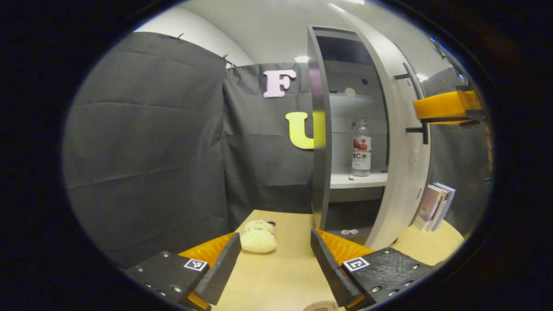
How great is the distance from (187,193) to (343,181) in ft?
2.701

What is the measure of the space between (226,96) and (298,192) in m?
1.011

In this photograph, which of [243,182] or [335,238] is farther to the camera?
[243,182]

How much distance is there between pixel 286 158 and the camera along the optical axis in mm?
1001

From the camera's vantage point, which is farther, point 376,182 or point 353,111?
point 353,111

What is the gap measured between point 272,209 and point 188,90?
114.5 cm

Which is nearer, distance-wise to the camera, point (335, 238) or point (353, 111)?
point (335, 238)

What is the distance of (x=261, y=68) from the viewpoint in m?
1.041

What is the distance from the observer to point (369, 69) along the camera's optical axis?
541mm

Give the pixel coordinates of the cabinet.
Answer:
[320, 129]

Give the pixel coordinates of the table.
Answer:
[277, 274]

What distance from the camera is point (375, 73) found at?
1.768 ft

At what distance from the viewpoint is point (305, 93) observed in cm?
100.9

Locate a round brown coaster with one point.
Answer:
[320,308]

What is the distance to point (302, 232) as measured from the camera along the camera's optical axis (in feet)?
1.970

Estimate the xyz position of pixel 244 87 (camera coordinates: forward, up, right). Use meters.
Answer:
(1.037, 0.623, -0.255)

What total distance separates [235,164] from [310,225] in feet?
2.267

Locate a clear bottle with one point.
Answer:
(361, 148)

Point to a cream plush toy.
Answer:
[258,237]

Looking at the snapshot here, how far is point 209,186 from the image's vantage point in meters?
0.887

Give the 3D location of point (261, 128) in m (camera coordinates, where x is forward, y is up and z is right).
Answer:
(1.009, 0.222, -0.106)

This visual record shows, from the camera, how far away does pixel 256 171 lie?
3.371 feet
